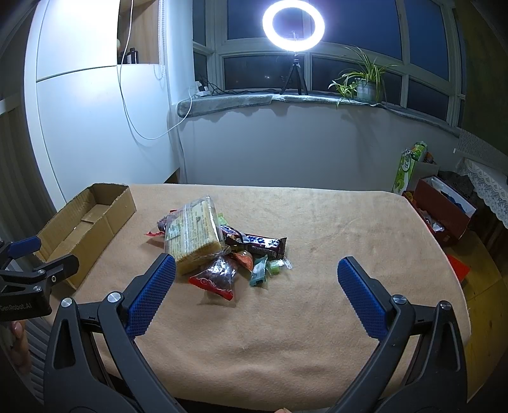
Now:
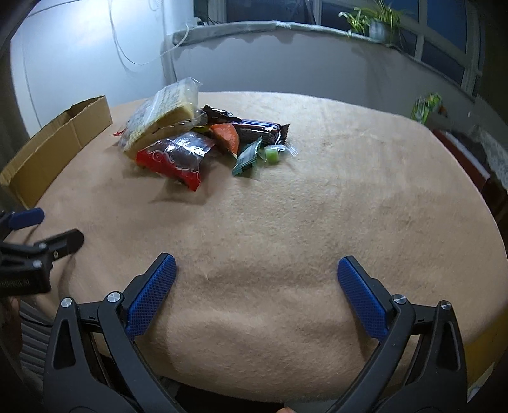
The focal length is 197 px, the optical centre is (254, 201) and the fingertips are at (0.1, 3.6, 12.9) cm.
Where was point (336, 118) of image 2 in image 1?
[323, 216]
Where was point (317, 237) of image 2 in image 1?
[302, 324]
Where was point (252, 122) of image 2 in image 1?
[260, 240]
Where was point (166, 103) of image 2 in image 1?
[199, 233]
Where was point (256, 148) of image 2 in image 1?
[264, 266]
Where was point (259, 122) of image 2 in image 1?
[265, 239]
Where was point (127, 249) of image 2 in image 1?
[190, 335]
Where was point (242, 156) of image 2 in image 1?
[255, 271]
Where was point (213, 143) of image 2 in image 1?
[235, 264]
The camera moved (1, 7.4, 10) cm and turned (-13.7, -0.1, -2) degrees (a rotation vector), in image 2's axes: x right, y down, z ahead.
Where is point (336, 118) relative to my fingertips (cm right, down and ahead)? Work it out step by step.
Same point in image 1: (323, 216)
Lens distortion: too large to triangulate
Depth ≈ 26.4 cm
Right of the camera ≈ 12.6 cm
Down from the camera ≈ -12.7 cm
From the fingertips = (right, down, depth) - fingertips = (12.6, -12.7, 26.4) - (0.1, 3.6, 12.9) = (12.5, -16.3, 13.5) cm
Between the fingers? no
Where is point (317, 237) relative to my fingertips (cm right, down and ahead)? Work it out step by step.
Same point in image 1: (302, 324)
Lens distortion: too large to triangulate
Depth ≈ 12.4 cm
Right of the camera ≈ 4.2 cm
Down from the camera ≈ 2.4 cm
From the fingertips = (right, down, depth) - fingertips = (4.2, 2.4, 12.4) - (0.1, 3.6, 12.9) = (4.1, -1.2, -0.5) cm
Between the fingers? maybe
